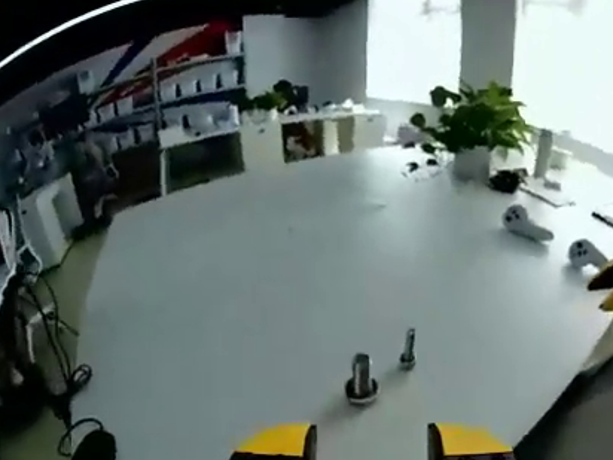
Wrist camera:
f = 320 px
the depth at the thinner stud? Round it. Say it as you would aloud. thirteen inches
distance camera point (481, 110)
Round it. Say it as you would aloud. thirty-four inches
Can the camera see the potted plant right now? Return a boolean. true
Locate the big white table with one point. (258, 265)
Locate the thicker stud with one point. (362, 375)
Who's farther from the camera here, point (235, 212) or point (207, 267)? point (235, 212)
